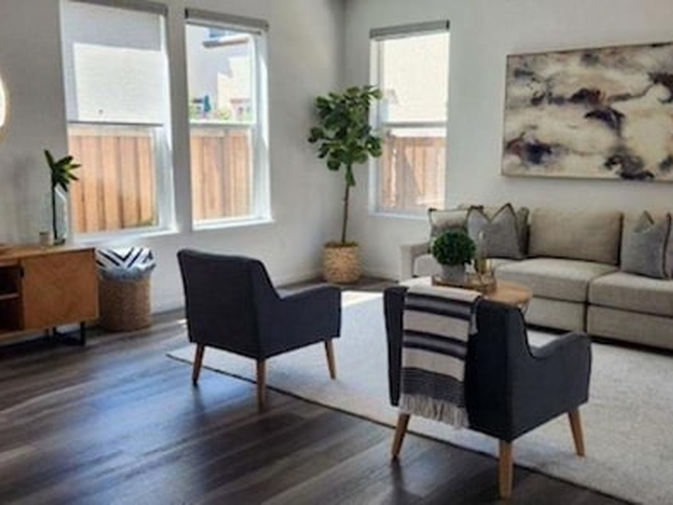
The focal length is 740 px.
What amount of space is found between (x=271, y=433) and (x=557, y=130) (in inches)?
140

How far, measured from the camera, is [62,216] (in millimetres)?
4940

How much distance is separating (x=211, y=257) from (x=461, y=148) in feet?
10.9

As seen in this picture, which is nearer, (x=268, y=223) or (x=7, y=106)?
(x=7, y=106)

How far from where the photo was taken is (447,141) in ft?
21.3

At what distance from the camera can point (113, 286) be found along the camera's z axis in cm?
512

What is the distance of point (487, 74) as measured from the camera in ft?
20.1

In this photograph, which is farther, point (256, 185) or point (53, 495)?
point (256, 185)

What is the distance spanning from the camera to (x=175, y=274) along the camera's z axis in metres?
5.89

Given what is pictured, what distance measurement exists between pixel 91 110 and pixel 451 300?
3.51m

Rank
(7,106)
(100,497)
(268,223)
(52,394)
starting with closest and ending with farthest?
(100,497) → (52,394) → (7,106) → (268,223)

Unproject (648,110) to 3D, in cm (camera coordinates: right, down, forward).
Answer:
(222, -101, 525)

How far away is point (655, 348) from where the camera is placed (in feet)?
15.5

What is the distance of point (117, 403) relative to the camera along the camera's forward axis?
3.82 metres

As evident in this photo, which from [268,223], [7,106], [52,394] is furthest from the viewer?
[268,223]

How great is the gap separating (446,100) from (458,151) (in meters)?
0.47

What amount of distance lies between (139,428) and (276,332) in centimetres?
80

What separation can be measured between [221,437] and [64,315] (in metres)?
1.83

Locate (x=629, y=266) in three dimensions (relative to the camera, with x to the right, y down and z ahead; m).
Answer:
(1.95, 0.09, 4.91)

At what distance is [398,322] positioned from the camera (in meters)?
2.99

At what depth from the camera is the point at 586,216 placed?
17.8ft

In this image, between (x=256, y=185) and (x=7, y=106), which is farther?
(x=256, y=185)

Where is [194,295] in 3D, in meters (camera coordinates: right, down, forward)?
(-0.75, 0.23, 3.90)
